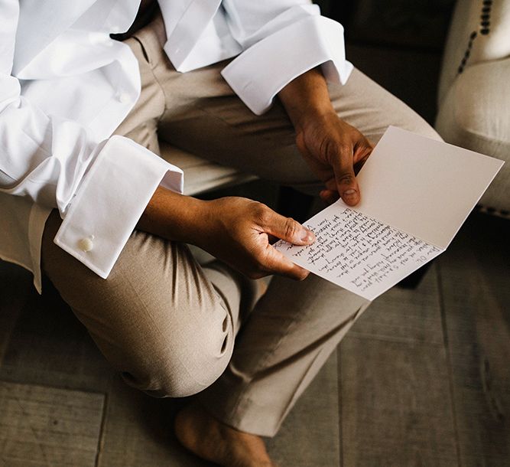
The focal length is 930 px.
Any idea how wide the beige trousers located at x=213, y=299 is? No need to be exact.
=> ~477 mm.
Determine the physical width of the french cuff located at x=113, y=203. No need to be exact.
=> ~85 mm.
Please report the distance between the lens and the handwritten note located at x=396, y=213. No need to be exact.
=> ~1182 mm.
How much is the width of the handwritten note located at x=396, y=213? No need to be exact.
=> ~143 mm.
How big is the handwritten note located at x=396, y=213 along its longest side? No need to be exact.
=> ~251 mm.
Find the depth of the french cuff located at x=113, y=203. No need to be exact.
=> ~1176 mm.
